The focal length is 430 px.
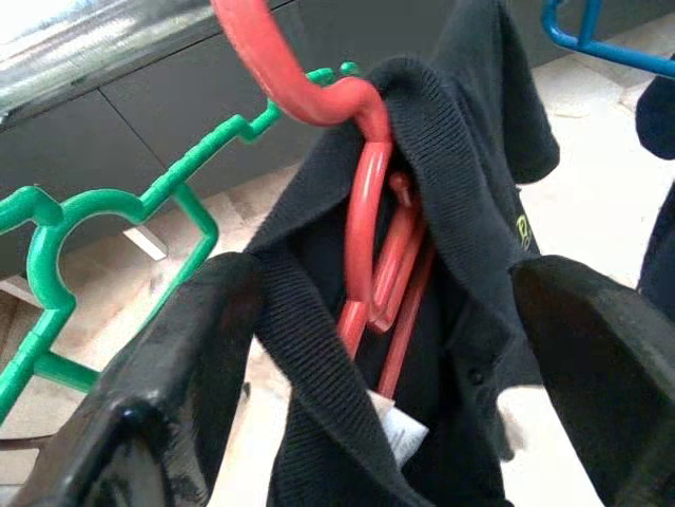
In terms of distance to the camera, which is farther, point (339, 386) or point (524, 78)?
point (524, 78)

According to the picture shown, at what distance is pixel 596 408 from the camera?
0.07 m

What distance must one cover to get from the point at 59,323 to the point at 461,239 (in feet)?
0.38

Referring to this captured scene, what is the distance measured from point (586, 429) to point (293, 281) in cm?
6.5

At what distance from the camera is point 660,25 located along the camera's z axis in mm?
1098

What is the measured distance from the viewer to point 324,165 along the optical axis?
105 mm

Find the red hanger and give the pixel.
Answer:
[365, 211]

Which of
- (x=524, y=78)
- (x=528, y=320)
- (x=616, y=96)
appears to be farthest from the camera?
(x=616, y=96)

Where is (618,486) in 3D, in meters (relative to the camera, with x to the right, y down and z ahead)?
(0.045, 0.038, 0.068)

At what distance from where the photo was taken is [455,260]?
4.90 inches

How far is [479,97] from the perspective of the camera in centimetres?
15.3

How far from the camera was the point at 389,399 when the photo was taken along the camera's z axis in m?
0.14

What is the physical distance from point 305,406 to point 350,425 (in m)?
0.01

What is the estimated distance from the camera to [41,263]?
11.2 cm

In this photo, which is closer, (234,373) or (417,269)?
(234,373)

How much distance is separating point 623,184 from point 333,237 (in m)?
1.02

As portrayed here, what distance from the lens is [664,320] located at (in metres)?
0.07

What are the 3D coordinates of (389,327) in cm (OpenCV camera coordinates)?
(1.7, 2.7, 14.0)
